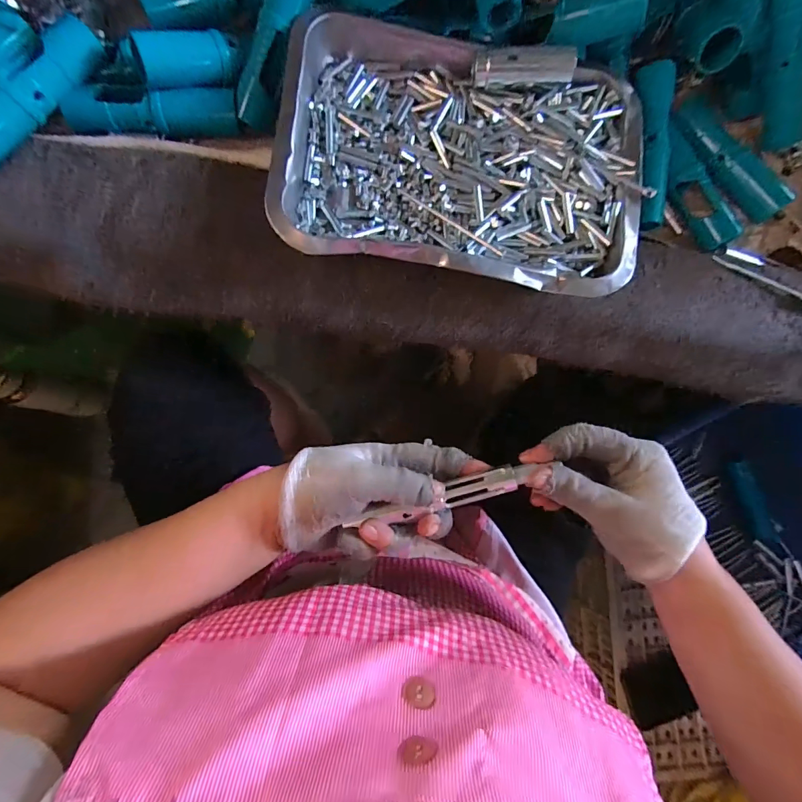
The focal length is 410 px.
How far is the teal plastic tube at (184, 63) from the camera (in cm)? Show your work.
Endpoints: (134, 58), (239, 50)
True size ≈ 7.1 cm
Apparent size = √((239 - 134)² + (58 - 50)²) = 105 px
Depth = focal length · true size / apparent size = 410 · 7.1 / 105 = 27.7 cm
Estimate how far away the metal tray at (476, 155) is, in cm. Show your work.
Endpoints: (275, 130), (644, 189)
True size ≈ 26.6 cm
Apparent size = √((644 - 275)² + (189 - 130)²) = 374 px
Depth = focal length · true size / apparent size = 410 · 26.6 / 374 = 29.2 cm
